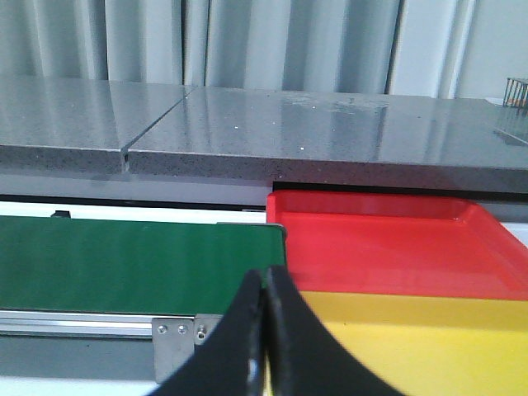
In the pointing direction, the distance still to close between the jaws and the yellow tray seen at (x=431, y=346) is 21.4 cm.
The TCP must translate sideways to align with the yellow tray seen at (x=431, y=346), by 15.6 cm right.
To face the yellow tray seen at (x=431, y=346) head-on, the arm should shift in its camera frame down.
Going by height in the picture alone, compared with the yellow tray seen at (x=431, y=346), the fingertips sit higher.
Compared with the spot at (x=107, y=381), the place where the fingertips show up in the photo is higher.
